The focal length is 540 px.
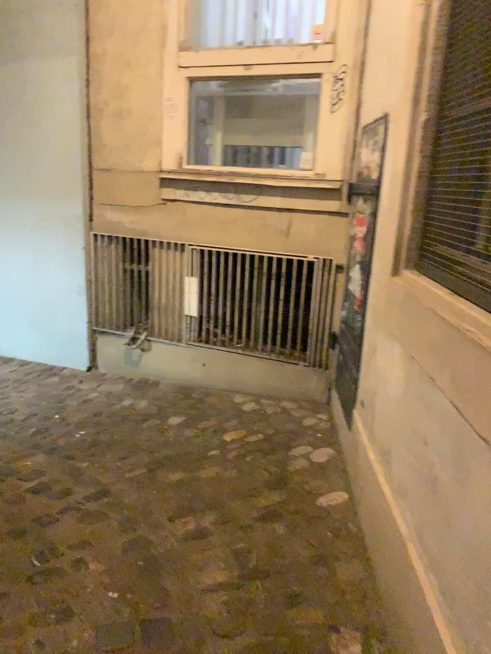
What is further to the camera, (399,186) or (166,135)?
(166,135)

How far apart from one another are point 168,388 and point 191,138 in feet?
4.70

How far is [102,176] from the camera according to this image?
3217mm

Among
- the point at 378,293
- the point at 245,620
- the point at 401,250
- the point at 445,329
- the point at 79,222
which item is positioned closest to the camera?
the point at 445,329

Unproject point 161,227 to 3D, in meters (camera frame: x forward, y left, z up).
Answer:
(3.12, 0.48, 0.53)

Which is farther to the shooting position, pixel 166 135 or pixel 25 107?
pixel 25 107

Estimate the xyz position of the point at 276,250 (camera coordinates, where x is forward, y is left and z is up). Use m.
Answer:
(2.84, -0.17, 0.36)

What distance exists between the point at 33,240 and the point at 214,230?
1.36 m

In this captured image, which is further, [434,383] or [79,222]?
[79,222]

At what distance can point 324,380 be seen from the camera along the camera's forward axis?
301 centimetres

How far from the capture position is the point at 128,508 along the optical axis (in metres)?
2.05

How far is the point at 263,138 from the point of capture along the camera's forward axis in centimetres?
297

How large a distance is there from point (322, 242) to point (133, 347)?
1.39m

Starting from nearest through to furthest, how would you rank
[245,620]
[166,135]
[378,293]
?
1. [245,620]
2. [378,293]
3. [166,135]

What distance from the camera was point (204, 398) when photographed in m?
3.05

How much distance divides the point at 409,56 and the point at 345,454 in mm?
1548

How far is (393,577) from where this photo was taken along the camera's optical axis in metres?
1.49

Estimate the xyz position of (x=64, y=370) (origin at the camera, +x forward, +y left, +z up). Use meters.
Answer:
(3.63, 1.21, -0.34)

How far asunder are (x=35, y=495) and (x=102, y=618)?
738mm

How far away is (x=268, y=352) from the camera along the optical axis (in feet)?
9.98

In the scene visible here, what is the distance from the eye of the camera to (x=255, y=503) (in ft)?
6.85

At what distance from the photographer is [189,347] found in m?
3.22

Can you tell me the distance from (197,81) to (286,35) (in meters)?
0.52
